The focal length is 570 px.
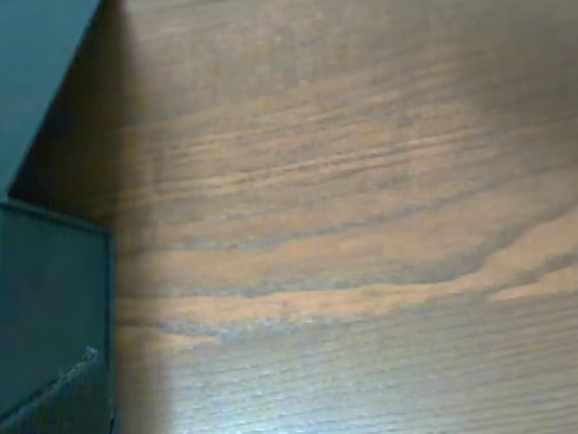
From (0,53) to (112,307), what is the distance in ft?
0.51

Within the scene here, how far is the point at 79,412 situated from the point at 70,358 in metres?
0.21

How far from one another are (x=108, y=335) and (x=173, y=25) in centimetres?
18.2

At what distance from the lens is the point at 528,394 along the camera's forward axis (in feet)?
0.85

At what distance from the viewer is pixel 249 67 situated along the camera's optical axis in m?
0.33

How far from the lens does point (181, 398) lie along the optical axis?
0.31m

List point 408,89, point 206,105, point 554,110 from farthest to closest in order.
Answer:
point 206,105 > point 408,89 > point 554,110

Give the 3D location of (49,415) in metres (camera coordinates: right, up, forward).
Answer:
(-0.034, -0.029, 0.090)

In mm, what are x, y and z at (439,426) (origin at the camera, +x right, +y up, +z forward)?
(73, -100, 268)

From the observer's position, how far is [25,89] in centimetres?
30.6

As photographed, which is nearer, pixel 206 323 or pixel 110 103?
pixel 206 323

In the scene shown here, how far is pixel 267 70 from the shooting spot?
0.33m

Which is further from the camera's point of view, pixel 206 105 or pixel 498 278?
pixel 206 105

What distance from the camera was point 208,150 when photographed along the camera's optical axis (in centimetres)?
32.8

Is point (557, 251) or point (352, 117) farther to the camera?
point (352, 117)

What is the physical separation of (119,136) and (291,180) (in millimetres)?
108

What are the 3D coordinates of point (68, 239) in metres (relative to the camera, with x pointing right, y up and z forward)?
(-0.107, -0.011, 0.299)

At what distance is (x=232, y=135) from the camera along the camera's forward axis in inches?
12.81

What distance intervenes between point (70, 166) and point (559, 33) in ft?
0.94

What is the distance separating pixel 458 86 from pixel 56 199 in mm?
238

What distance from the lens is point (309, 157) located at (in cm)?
31.1

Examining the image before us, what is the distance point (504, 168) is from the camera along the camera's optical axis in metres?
0.28

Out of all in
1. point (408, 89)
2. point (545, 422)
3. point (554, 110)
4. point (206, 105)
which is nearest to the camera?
point (545, 422)
